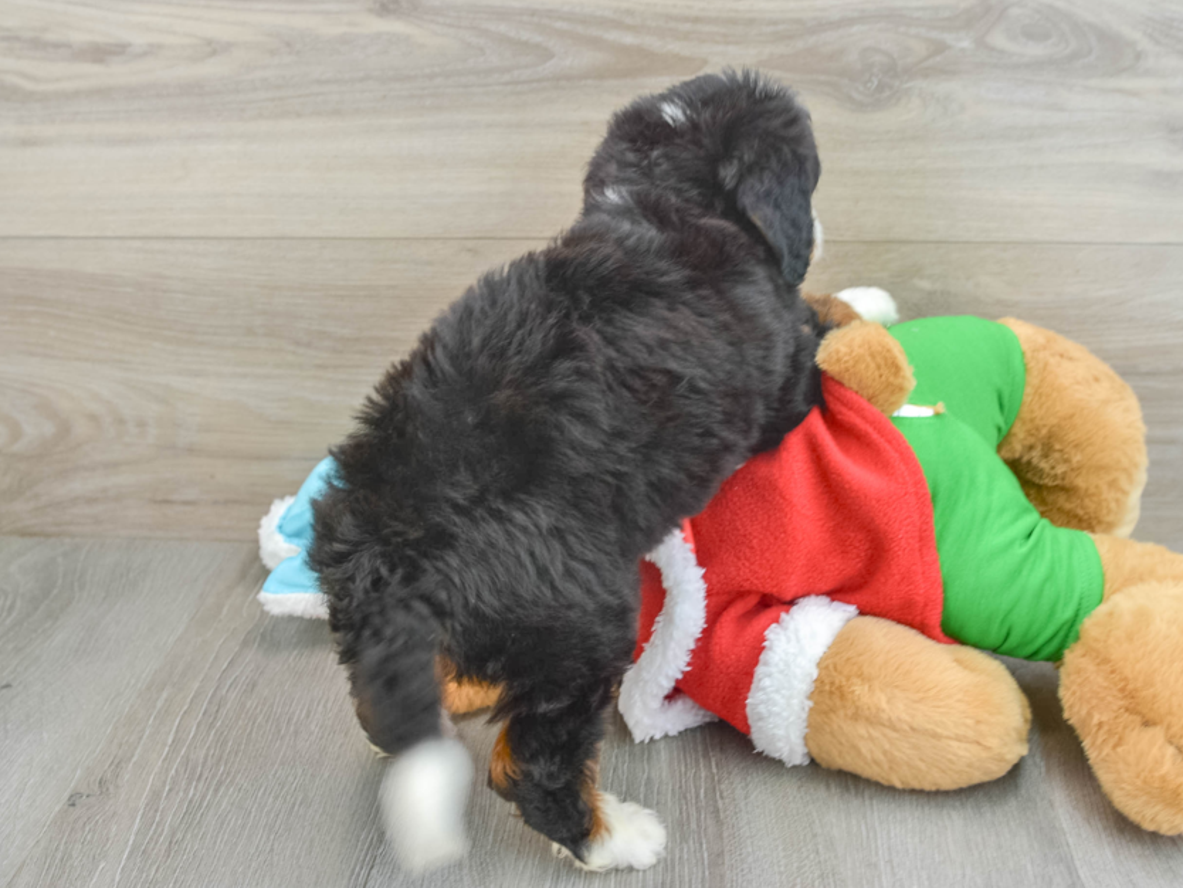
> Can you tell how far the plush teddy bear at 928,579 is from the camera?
About 56.6 cm.
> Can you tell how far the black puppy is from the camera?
About 46.8 cm.
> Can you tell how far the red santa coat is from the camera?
About 57.7 cm.
